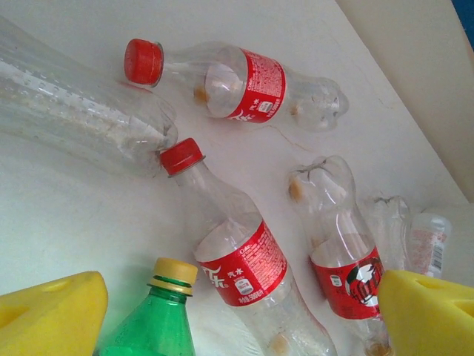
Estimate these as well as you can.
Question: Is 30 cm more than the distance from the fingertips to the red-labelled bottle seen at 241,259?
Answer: Yes.

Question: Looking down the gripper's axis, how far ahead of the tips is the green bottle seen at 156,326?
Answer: 5.0 cm.

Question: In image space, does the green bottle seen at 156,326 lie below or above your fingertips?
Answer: Below.

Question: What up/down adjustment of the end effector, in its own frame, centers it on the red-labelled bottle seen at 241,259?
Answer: Down 7.0 cm.

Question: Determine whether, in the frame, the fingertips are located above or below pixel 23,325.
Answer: Above.

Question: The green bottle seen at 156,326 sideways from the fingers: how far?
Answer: Left 5.1 cm.

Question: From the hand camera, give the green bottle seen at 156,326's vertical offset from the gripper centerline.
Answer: Down 8.6 cm.

